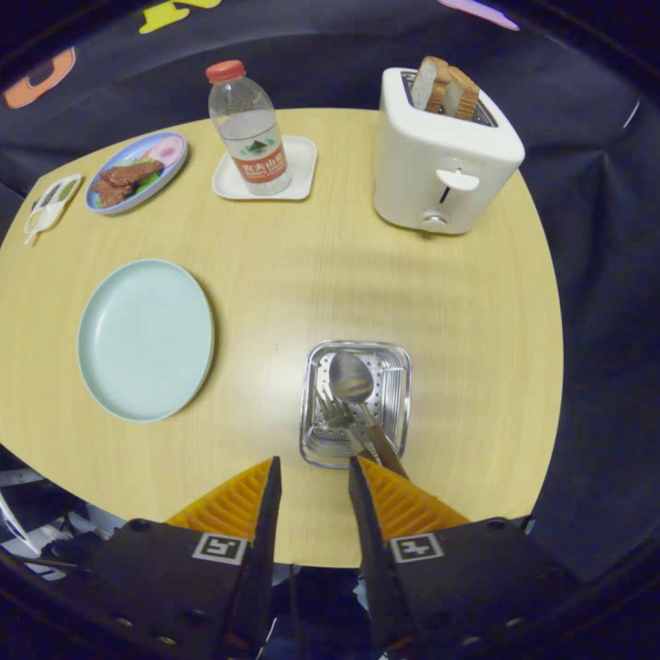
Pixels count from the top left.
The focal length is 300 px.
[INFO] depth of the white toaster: 8 in
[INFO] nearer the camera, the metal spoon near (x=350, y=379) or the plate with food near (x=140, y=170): The metal spoon
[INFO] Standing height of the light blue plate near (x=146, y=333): 1 in
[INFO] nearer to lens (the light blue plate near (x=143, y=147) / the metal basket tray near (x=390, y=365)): The metal basket tray
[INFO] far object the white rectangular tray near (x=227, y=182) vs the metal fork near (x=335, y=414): The white rectangular tray
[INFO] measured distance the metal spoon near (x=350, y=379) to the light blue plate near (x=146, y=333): 10 in
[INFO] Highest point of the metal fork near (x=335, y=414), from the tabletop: 1 in
